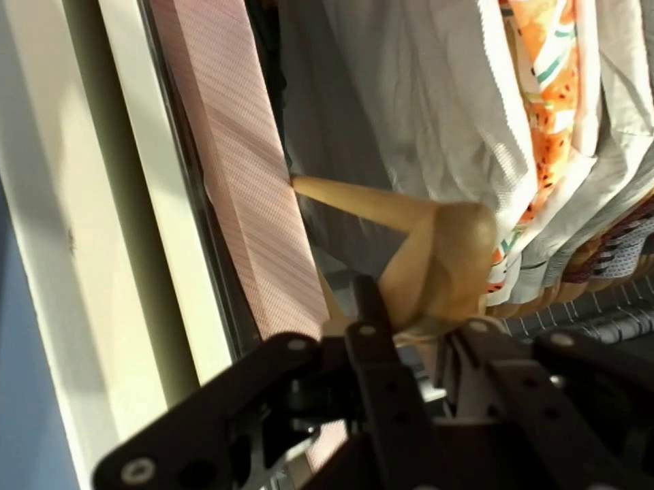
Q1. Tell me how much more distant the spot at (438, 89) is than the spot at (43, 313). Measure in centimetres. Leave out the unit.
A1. 30.1

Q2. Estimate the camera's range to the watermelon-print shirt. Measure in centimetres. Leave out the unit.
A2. 38.8

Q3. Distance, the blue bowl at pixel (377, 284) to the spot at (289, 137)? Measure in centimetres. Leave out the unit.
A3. Not visible

